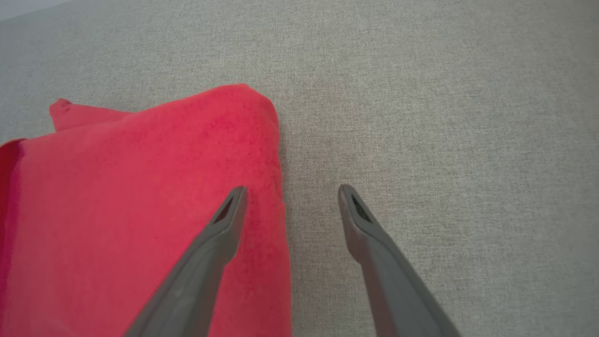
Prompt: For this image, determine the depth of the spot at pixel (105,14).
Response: The camera is 24.6 centimetres from the spot at pixel (105,14).

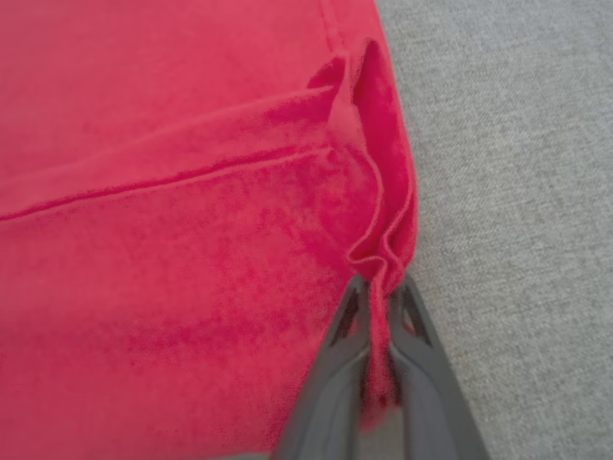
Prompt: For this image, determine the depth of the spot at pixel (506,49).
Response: The camera is 13.1 centimetres from the spot at pixel (506,49).

